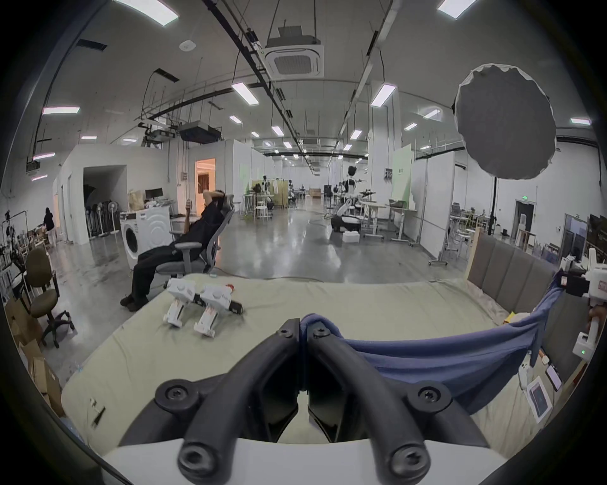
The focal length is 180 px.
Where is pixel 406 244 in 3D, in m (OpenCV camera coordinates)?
(2.117, 0.036, 3.309)

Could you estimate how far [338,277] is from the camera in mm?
2068

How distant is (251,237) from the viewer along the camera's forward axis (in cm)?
365.9

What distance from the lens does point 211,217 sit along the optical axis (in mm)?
1451

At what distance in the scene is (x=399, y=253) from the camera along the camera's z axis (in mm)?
2821

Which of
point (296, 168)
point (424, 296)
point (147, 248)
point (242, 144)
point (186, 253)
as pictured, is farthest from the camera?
point (296, 168)

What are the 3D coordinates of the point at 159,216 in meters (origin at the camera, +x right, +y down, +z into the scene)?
(-1.867, -0.350, 1.813)

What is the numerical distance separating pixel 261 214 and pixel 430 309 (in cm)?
535.8

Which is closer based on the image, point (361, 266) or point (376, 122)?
point (361, 266)

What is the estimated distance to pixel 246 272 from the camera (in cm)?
214.2

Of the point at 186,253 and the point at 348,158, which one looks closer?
the point at 186,253

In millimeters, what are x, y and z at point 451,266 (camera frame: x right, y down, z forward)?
(2381, 386, 2236)

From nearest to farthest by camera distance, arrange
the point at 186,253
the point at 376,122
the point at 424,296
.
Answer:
the point at 424,296 < the point at 186,253 < the point at 376,122

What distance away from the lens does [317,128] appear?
22.318 ft

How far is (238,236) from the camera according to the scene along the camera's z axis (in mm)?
3755

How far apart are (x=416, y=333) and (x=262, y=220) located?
199.57 inches

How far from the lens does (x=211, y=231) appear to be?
1.448m

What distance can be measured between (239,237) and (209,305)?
10.552 ft

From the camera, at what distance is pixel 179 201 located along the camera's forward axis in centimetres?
575.1

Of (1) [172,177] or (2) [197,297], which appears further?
(1) [172,177]

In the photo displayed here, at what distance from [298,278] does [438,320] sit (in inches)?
61.78

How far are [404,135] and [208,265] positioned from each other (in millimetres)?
7524

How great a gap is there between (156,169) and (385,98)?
7.788 metres
